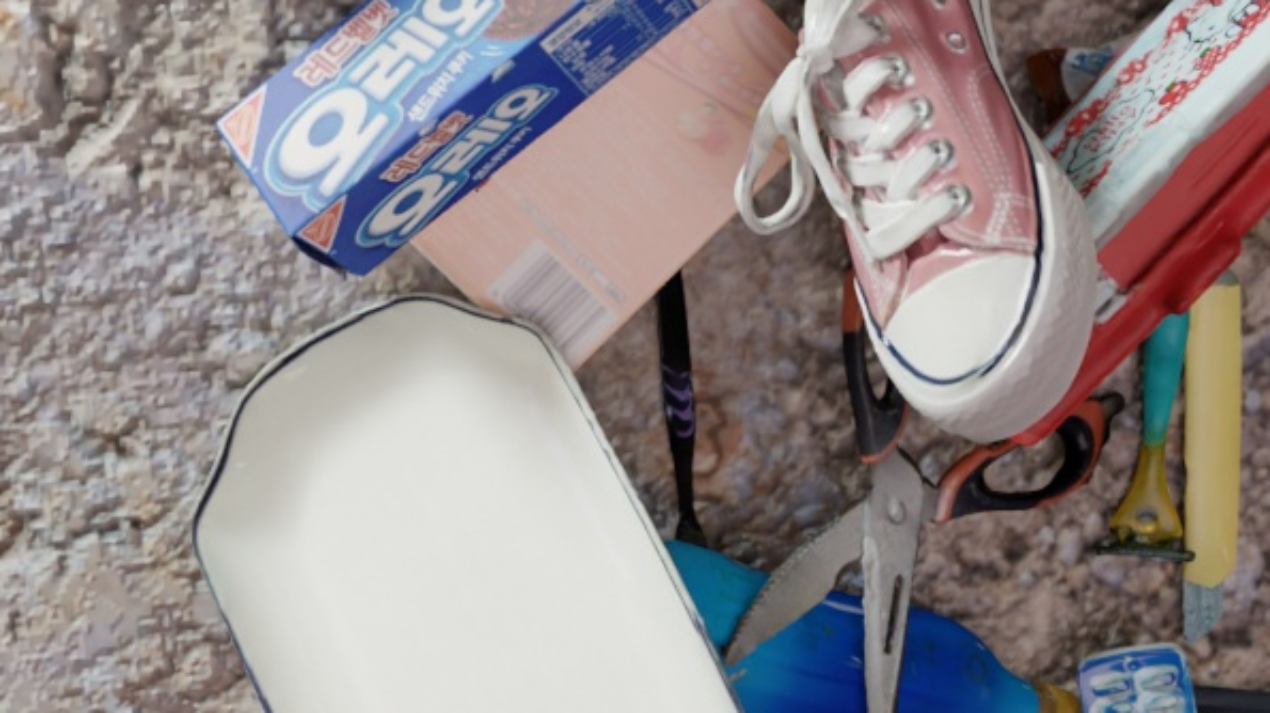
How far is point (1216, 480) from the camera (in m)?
0.84
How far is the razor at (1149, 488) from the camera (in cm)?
83.0
